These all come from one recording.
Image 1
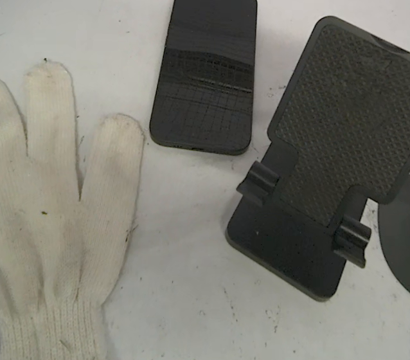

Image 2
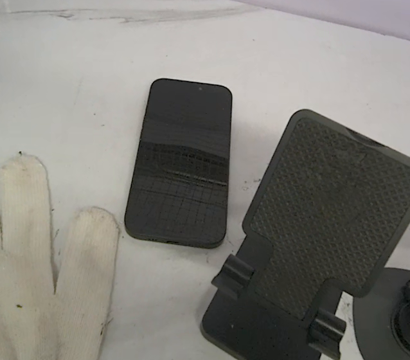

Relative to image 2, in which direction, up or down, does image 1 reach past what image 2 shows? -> down
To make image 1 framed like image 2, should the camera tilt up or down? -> up
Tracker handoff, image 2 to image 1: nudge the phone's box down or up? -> up
